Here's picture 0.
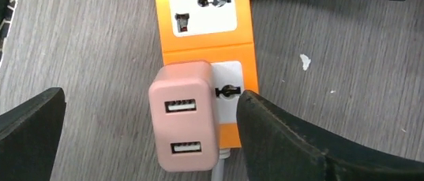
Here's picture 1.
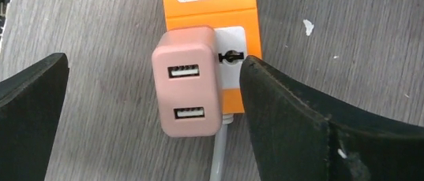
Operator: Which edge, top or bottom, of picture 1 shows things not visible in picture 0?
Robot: Bottom
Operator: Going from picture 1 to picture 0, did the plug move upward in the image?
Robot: No
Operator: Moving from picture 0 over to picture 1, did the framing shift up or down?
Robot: Down
